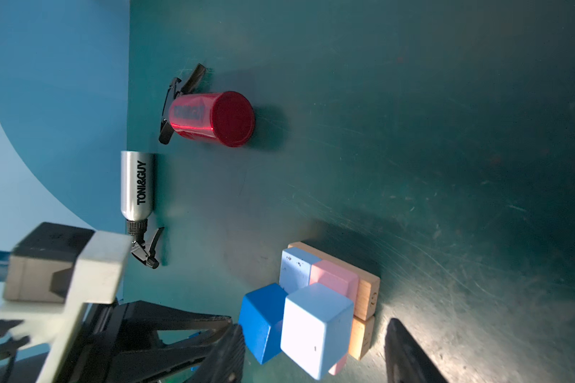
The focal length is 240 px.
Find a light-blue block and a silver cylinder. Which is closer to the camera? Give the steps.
Light-blue block: pixel (318, 311), depth ≈ 12.9 cm
Silver cylinder: pixel (137, 162), depth ≈ 40.4 cm
Comparison: 12.9 < 40.4
Closer: light-blue block
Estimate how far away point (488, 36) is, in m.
0.121
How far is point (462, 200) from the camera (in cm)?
13.1
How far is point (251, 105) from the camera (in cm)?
23.5
